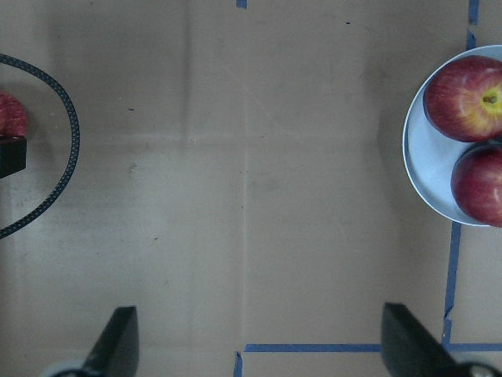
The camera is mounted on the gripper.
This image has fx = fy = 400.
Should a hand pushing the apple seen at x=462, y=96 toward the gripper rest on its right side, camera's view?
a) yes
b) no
a

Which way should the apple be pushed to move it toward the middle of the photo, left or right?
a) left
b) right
a

